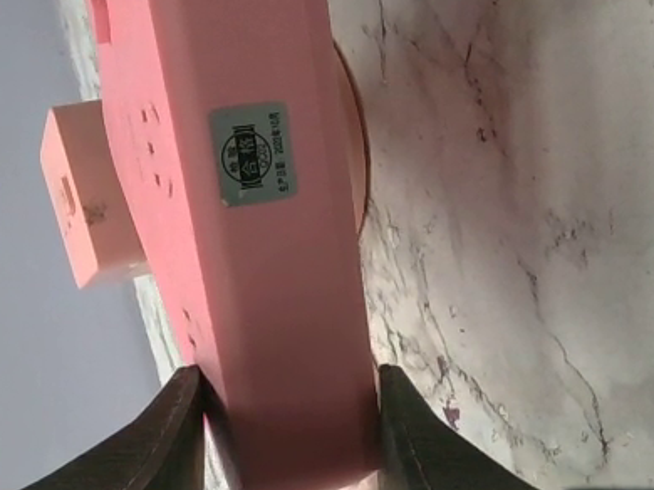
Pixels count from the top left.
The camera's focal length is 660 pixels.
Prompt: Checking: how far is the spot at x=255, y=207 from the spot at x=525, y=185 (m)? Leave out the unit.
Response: 0.08

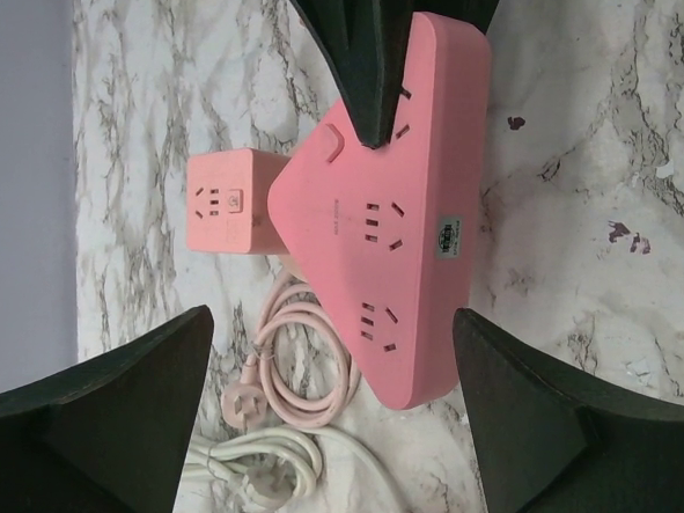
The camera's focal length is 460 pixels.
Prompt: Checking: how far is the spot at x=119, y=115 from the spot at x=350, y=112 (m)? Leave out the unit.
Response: 0.44

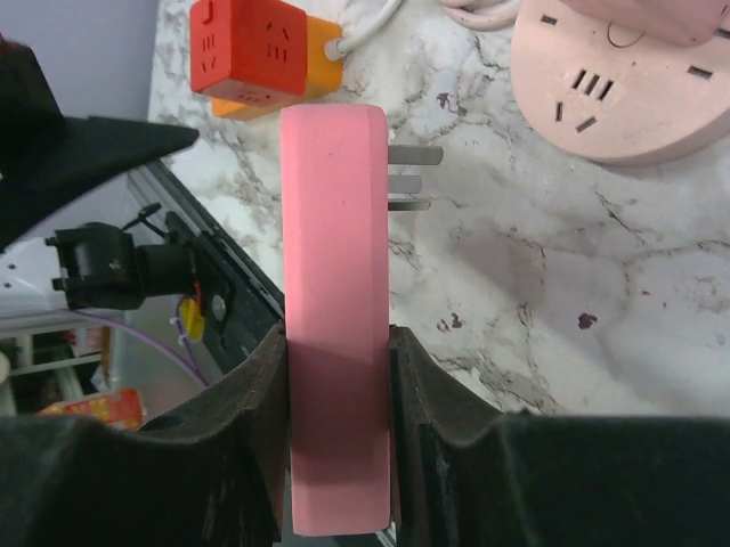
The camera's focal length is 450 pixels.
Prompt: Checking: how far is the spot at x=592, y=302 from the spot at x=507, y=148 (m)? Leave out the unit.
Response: 0.09

